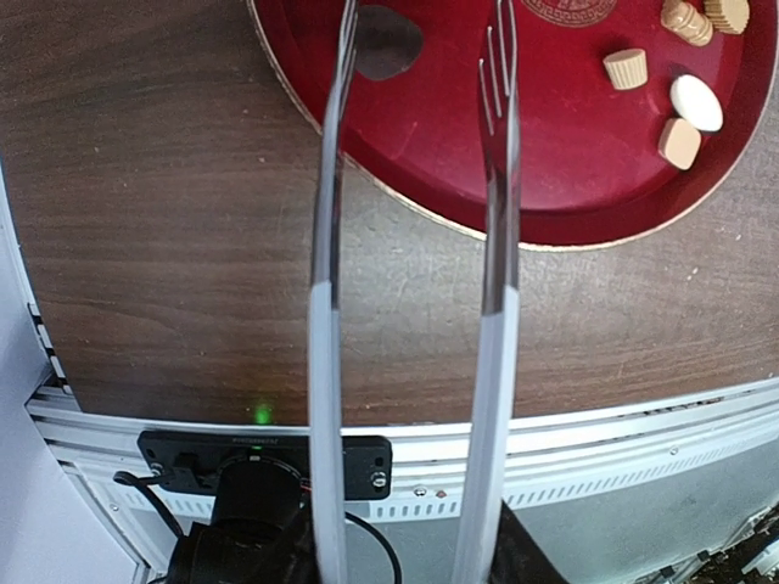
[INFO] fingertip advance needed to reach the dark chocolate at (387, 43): 4.7 in
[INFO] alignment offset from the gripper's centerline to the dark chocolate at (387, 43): left by 0.3 in, then up by 4.9 in
